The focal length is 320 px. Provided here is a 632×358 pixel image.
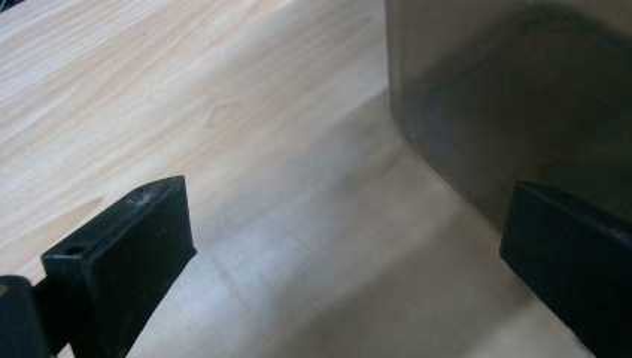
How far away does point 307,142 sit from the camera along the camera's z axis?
0.16 m

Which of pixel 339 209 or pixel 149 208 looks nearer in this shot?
pixel 149 208

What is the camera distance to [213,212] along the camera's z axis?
152 mm

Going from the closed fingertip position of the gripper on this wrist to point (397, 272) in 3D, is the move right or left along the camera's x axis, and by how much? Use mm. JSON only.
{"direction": "right", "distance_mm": 23}

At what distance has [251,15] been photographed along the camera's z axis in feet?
0.67

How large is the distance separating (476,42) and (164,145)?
0.15 meters

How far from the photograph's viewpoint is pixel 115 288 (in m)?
0.06

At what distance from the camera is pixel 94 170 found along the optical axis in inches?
6.70

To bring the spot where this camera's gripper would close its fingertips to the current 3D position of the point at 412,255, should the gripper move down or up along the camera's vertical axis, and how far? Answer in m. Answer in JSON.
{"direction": "down", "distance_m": 0.024}

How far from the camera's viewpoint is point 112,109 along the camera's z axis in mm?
186

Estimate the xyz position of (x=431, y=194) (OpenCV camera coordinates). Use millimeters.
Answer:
(51, 7, 143)

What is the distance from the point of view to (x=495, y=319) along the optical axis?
0.12 m

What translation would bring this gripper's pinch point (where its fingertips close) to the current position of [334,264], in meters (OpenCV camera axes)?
(-0.002, 0.028, 0.022)

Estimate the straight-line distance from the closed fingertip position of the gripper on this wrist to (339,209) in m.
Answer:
0.03

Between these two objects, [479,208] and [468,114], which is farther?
[479,208]

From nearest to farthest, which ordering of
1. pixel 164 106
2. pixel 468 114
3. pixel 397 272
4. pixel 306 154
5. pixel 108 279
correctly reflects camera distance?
1. pixel 108 279
2. pixel 468 114
3. pixel 397 272
4. pixel 306 154
5. pixel 164 106

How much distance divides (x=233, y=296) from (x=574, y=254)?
11.7cm

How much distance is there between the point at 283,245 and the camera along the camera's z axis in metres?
0.14

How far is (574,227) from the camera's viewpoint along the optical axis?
0.07 metres

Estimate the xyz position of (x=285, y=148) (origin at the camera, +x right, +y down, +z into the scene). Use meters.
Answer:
(-0.015, -0.015, 0.162)

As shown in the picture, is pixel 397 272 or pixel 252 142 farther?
pixel 252 142

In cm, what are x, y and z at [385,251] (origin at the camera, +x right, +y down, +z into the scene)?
(2.9, 3.0, 13.5)

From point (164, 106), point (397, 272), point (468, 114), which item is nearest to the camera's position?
point (468, 114)

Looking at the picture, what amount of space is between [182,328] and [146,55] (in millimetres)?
163

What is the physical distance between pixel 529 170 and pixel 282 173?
0.10 metres

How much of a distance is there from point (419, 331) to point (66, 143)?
204 millimetres

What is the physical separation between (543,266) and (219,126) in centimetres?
15.1
